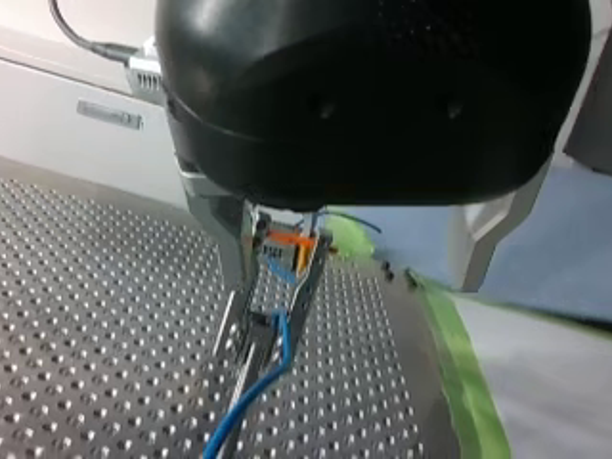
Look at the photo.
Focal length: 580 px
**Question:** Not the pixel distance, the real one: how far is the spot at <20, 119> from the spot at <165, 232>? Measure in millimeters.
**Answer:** 679 millimeters

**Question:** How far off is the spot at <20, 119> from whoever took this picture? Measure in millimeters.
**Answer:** 1116 millimeters

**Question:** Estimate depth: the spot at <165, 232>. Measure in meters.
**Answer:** 0.605 meters

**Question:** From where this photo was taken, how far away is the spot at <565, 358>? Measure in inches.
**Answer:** 24.1 inches

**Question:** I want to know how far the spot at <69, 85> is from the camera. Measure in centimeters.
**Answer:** 110.0 centimeters

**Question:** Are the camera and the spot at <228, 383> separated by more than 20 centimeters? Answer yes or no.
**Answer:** yes

